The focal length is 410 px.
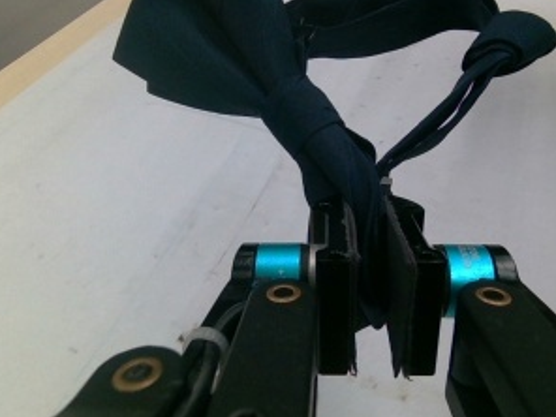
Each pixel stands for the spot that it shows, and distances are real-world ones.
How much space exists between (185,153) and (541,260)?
0.257m

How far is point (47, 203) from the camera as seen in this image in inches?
11.65

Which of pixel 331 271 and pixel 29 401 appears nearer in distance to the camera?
pixel 331 271

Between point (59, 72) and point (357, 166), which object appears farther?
point (59, 72)

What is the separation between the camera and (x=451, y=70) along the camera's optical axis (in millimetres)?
356

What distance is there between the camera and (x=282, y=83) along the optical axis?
93mm

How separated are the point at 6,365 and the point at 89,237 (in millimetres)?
81

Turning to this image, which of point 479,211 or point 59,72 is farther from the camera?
point 59,72

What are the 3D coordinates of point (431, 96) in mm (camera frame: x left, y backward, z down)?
(-131, -336, -96)

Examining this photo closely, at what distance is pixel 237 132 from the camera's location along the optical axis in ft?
1.067

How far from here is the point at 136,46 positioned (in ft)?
0.319

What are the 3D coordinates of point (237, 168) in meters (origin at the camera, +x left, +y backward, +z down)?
(0.028, -0.302, -0.029)

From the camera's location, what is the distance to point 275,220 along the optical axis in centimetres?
27.1

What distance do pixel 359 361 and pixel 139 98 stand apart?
0.913ft

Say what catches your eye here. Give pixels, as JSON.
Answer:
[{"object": "bow tie", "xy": [303, 106]}]

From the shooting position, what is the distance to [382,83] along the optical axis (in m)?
0.351

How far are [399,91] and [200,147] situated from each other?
6.85 inches

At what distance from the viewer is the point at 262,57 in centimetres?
9.3
